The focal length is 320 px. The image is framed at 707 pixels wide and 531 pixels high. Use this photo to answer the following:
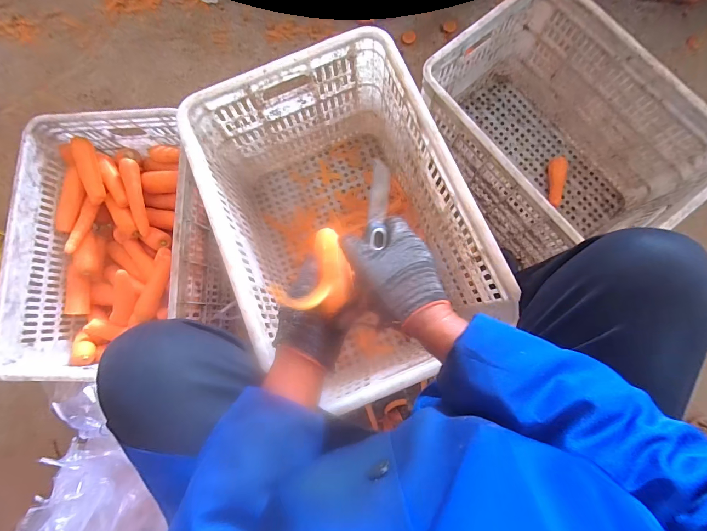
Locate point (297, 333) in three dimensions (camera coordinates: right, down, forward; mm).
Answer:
(-61, 74, 347)

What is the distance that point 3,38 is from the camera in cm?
99.0

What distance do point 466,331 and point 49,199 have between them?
0.888 meters

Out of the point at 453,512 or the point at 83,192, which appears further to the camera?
the point at 83,192

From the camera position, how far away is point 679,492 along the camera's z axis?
0.682 feet

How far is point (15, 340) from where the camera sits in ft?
2.042

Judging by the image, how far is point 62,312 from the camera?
716 mm

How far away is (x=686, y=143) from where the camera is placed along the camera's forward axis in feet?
2.152

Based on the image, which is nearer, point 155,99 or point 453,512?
point 453,512

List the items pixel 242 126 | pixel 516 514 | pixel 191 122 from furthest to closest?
pixel 242 126 → pixel 191 122 → pixel 516 514

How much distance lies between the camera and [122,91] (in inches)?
39.76

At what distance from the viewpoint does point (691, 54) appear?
934 millimetres

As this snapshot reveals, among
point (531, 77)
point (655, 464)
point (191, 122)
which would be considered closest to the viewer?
point (655, 464)

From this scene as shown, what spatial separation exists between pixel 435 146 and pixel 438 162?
2.8 centimetres

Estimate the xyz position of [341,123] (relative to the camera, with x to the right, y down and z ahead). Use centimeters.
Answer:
(-3.1, -36.9, 83.6)

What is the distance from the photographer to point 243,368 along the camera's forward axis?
399 millimetres

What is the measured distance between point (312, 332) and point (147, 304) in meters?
0.497

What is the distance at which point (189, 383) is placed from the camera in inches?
14.09

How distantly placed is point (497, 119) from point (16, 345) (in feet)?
4.028

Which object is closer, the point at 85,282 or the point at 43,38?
the point at 85,282

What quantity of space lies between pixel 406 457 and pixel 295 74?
651 millimetres

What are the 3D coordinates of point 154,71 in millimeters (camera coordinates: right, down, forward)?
(-606, -593, 979)

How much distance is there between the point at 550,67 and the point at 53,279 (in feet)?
4.164
